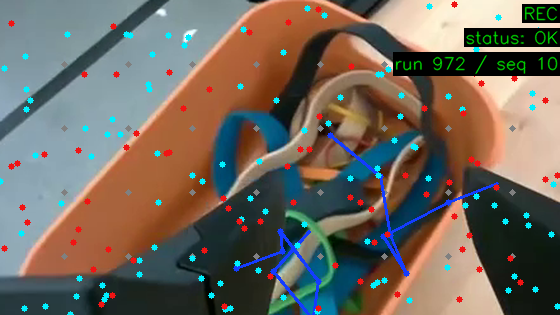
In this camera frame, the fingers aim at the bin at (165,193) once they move down.
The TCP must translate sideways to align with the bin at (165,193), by 0.105 m to the left.
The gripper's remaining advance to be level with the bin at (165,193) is 0.104 m.
